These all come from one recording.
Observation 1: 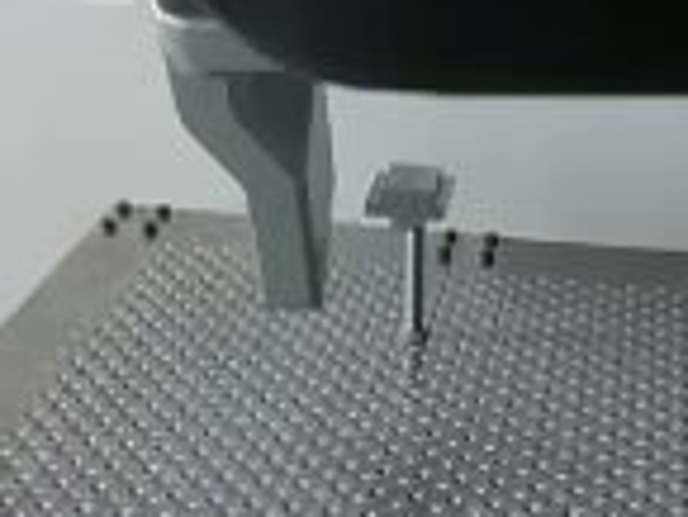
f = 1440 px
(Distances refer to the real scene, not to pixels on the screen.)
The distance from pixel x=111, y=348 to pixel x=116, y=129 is 28.6 in.
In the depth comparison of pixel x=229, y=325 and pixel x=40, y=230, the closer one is pixel x=229, y=325.
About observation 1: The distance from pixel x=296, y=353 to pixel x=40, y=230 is 33.2 in.
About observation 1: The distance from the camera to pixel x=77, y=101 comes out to 61.8 in.
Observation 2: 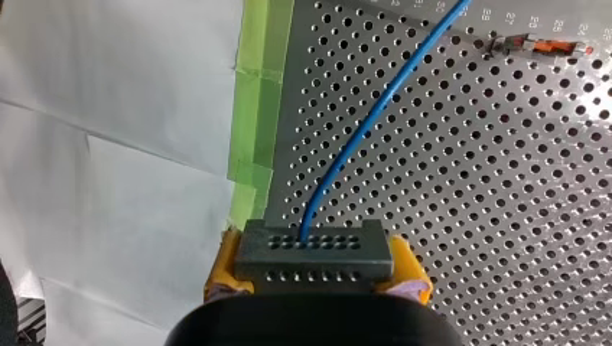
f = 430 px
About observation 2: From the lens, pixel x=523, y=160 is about 16.2 in away.
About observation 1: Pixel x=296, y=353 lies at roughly 34.5 in from the camera.
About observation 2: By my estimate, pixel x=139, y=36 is 18.3 in from the camera.
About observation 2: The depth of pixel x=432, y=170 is 17.1 in.
